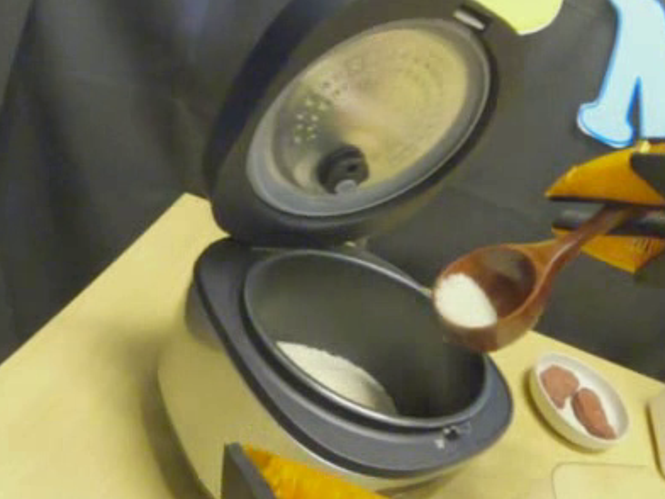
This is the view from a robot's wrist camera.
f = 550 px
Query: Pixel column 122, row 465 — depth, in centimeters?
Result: ~37.4 centimeters
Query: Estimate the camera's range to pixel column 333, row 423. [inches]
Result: ~12.6 inches
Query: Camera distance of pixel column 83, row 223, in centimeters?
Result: ~91.7 centimeters
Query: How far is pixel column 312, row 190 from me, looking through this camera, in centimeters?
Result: ~46.0 centimeters
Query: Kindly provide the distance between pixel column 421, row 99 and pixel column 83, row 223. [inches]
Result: ~28.4 inches
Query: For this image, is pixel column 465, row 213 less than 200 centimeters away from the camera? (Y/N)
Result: Y
